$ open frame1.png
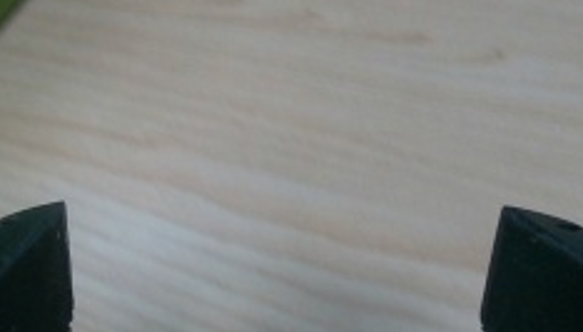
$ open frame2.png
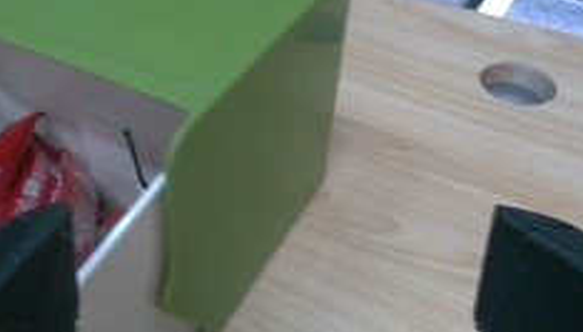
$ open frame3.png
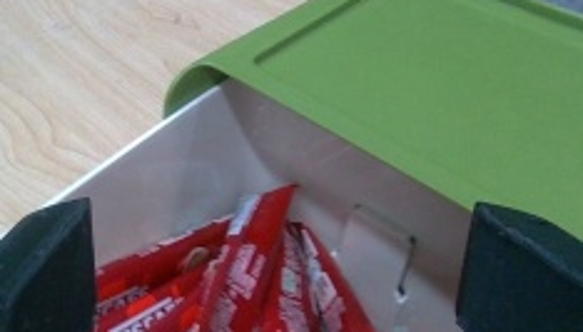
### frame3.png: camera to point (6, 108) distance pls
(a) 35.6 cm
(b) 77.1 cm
a

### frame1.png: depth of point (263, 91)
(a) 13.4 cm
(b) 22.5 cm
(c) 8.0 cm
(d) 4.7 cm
b

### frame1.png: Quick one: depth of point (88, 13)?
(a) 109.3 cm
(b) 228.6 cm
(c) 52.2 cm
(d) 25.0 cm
d

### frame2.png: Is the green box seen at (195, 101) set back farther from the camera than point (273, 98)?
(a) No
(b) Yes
a

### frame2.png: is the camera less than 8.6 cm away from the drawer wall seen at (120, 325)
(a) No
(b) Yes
a

